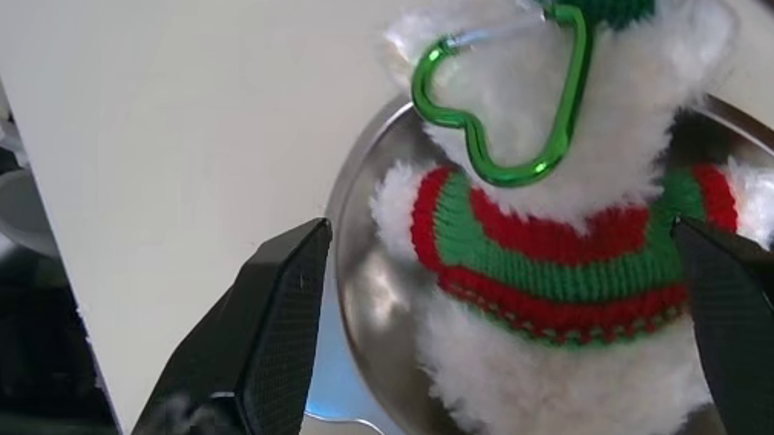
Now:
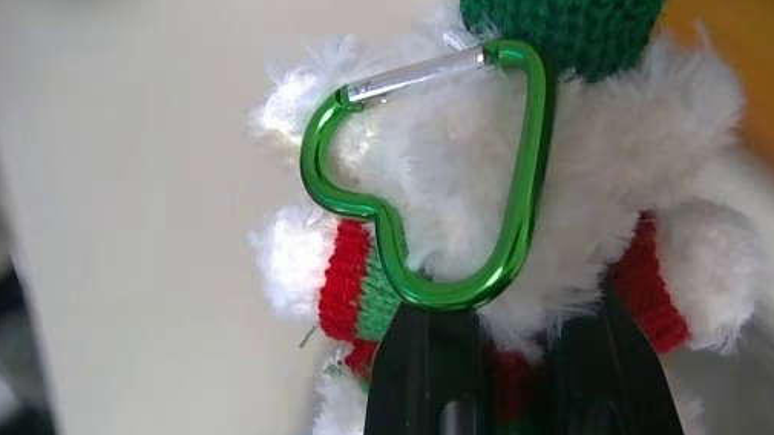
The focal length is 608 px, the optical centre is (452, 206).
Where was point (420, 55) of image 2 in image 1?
moved
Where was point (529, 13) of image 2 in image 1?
moved
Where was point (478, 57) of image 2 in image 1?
moved
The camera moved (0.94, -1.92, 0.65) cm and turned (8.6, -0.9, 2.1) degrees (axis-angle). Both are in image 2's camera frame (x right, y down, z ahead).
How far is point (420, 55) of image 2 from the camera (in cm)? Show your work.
In image 1: it moved, so can't triangulate
Estimated depth: about 9.2 cm
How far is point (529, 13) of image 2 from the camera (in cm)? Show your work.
In image 1: it moved, so can't triangulate
Estimated depth: about 8.4 cm
